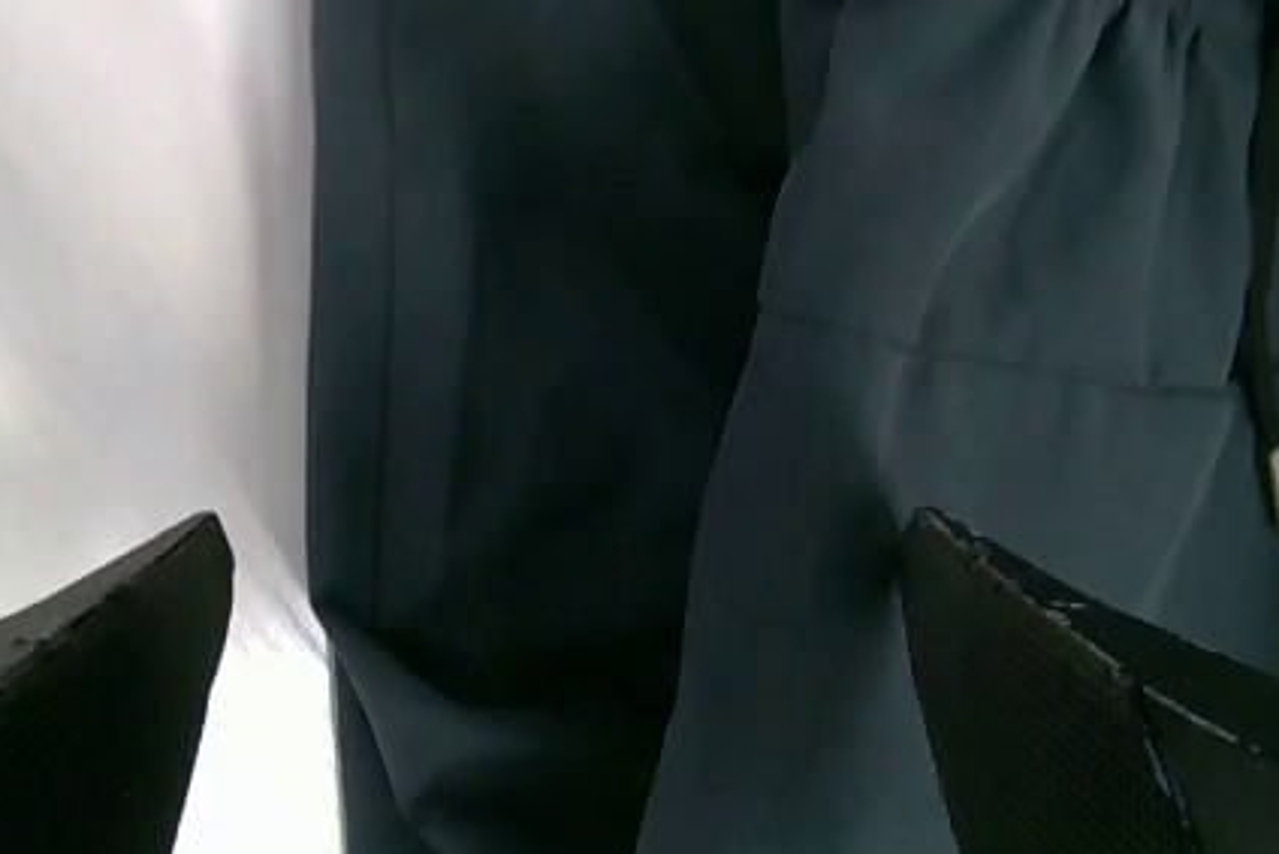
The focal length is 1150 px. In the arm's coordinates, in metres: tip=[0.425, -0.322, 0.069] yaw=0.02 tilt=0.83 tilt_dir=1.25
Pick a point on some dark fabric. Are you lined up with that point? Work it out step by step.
Dark fabric: pixel (1015, 270)
Going straight down, the gripper lands at: (434, 473)
Offset right in the picture ~ 0.101 m
Offset up in the picture ~ 0.033 m
Picture right, in the arm's axes = (cos(yaw), sin(yaw)) = (cos(0.02), sin(0.02)) = (1.000, 0.020)
Picture up, in the arm's axes = (-sin(yaw), cos(yaw)) = (-0.020, 1.000)
Move = offset right * picture right + offset up * picture up = 0.101 * (1.000, 0.020) + 0.033 * (-0.020, 1.000) = (0.100, 0.035) m
New position = tip + move = (0.425, -0.322) + (0.100, 0.035) = (0.525, -0.287) m
Length of the move = sqrt(0.100**2 + 0.035**2) = 0.106 m
Lined up (within 0.02 m)? 0.106 >= 0.02, so no
